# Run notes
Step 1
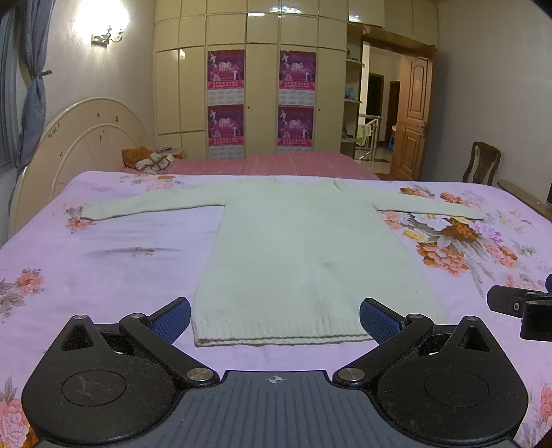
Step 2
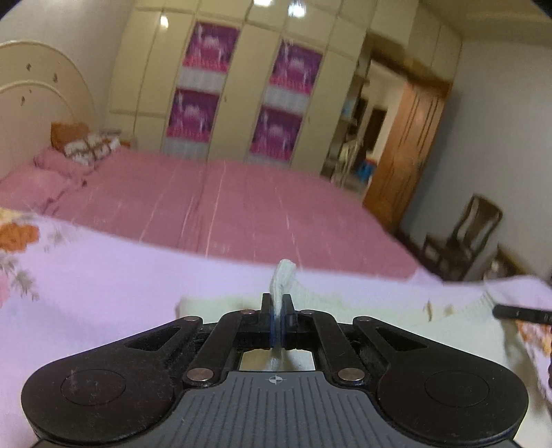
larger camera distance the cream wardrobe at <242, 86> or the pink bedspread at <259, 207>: the cream wardrobe
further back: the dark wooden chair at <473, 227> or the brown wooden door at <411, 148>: the brown wooden door
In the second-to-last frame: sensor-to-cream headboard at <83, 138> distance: 115.5 cm
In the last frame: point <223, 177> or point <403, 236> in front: point <223, 177>
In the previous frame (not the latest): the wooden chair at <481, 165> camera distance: 193.4 cm
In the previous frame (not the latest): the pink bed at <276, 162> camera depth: 199.3 cm
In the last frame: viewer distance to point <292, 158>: 233.8 cm
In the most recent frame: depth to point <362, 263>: 93.5 cm
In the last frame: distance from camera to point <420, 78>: 241.8 cm
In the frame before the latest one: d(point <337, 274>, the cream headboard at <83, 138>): 165.1 cm
